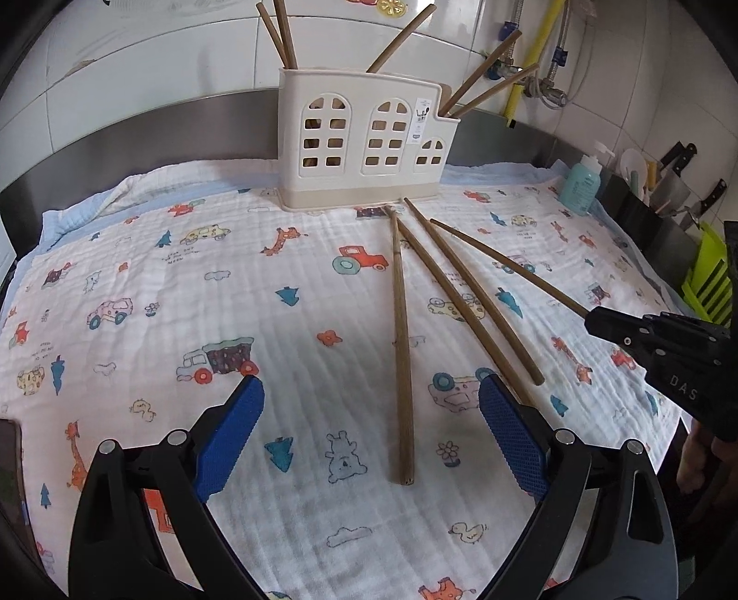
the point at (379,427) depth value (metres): 0.14
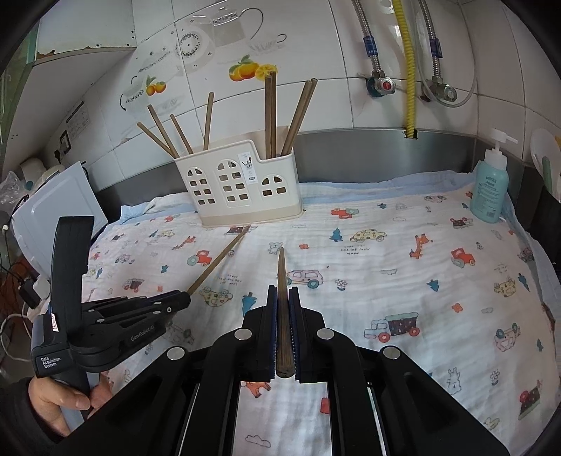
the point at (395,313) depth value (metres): 0.18
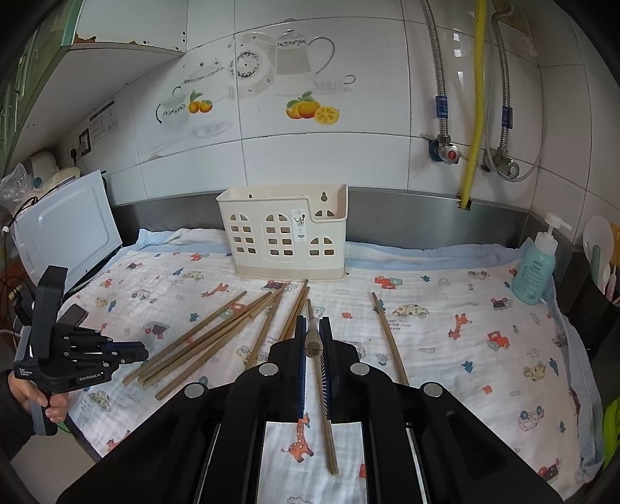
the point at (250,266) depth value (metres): 0.39
